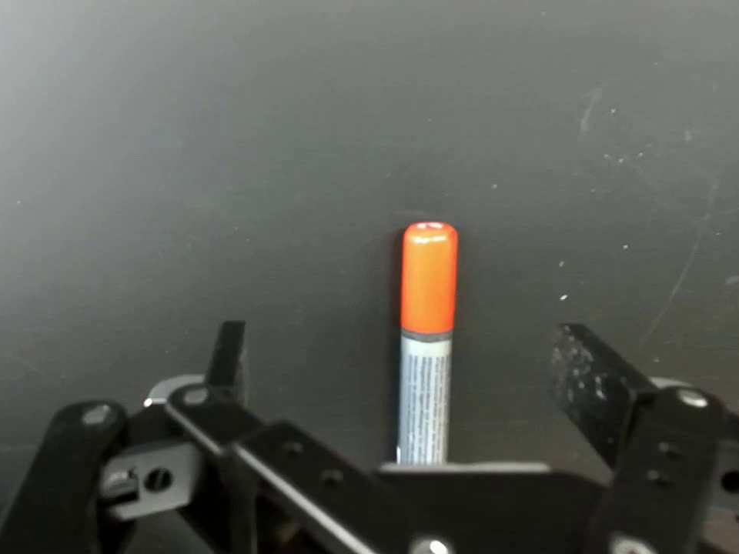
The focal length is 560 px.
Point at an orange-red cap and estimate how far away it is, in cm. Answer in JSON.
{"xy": [429, 237], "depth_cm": 19.2}
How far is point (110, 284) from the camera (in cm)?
20.3
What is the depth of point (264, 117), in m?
0.191
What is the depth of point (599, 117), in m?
0.197
